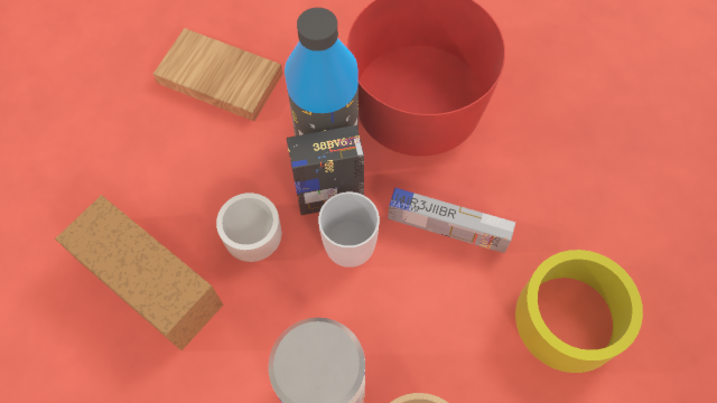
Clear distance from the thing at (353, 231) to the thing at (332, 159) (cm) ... 1 cm
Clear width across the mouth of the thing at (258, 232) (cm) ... 4 cm
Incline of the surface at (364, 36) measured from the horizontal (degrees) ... 85°
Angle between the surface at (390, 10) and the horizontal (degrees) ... 86°
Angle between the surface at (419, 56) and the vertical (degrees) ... 90°
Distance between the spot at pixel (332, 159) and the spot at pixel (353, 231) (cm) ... 10 cm
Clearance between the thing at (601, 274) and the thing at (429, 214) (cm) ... 3 cm
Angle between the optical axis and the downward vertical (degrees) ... 25°
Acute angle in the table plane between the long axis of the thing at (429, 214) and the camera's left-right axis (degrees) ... 18°
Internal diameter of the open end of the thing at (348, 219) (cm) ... 5 cm
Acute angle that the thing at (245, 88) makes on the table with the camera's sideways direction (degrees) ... 24°
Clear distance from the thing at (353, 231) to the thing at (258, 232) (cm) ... 4 cm
